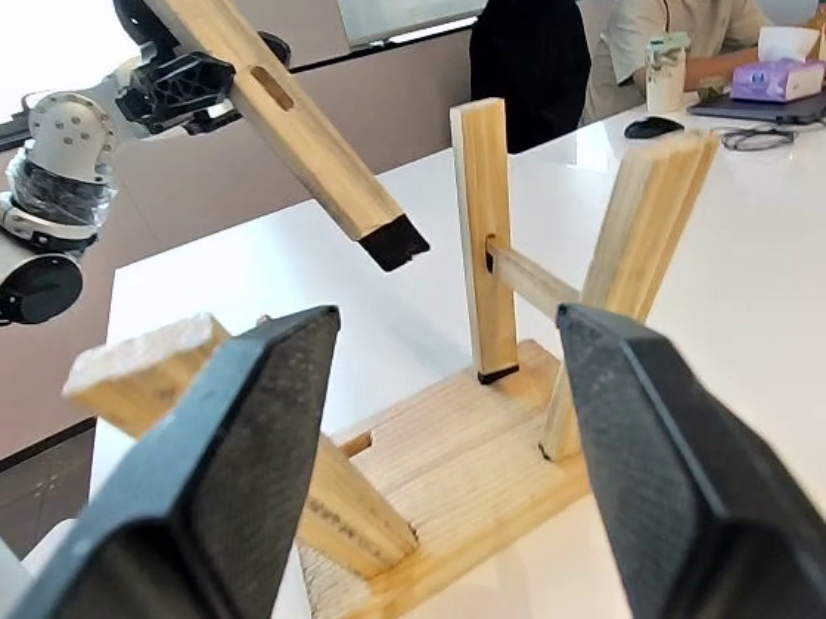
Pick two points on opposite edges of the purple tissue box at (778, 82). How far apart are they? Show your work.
True size ≈ 7.2 cm
Opposite edges: (778, 61), (778, 102)
Size in pixels = 102 − 61 = 41 px
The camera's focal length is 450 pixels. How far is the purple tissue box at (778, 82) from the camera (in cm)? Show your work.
Distance = focal length × true size ÷ size in pixels = 450 × 7.2 ÷ 41 = 79.0 cm
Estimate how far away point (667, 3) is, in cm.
109.2
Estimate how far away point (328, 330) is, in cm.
9.8
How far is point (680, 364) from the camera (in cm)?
6.8
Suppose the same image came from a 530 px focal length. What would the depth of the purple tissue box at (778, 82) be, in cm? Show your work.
Distance = focal length × true size ÷ size in pixels = 530 × 7.2 ÷ 41 = 93.1 cm
